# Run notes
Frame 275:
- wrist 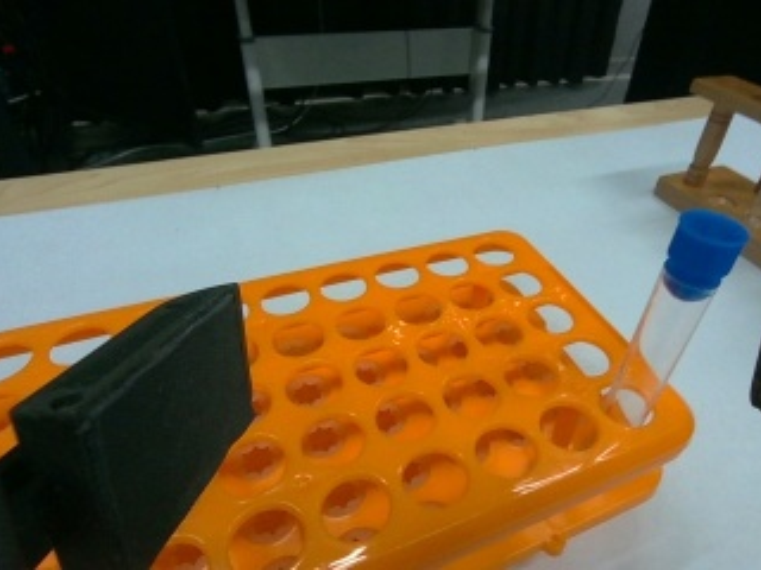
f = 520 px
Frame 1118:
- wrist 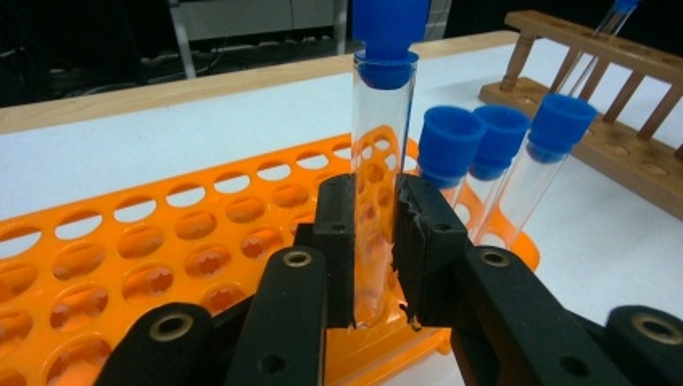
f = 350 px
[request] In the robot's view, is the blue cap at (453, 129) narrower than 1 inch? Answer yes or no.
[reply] Yes
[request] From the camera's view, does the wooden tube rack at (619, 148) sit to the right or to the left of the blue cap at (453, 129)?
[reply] Right
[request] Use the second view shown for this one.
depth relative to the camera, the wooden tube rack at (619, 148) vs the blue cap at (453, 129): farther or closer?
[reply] Farther
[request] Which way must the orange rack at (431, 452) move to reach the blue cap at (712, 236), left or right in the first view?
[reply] Right
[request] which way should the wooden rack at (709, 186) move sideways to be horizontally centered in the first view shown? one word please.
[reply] Left
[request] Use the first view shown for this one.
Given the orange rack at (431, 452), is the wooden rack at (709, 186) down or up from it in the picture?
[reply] Up
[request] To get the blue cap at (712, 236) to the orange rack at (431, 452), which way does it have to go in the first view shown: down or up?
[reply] Down
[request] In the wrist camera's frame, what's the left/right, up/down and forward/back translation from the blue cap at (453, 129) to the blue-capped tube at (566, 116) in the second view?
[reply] Right 1.5 inches; up 0.3 inches; forward 0.6 inches
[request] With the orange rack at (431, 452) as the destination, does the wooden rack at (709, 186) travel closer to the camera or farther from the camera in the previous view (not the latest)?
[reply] Closer
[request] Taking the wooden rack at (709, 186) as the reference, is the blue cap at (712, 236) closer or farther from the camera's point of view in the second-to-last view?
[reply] Closer
